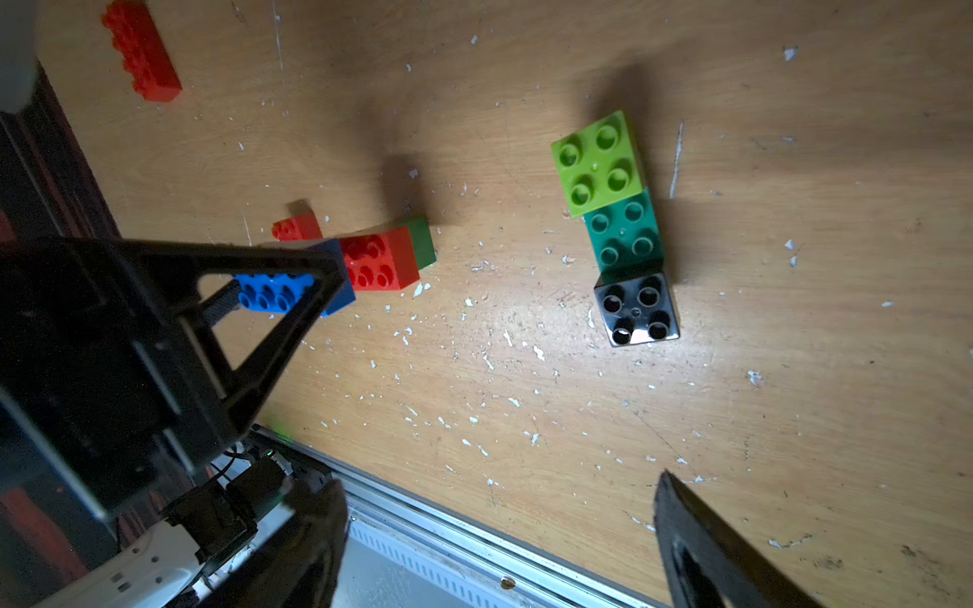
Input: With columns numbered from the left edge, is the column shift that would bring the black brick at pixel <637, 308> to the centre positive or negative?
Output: Negative
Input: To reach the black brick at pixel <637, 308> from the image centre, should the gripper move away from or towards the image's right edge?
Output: Towards
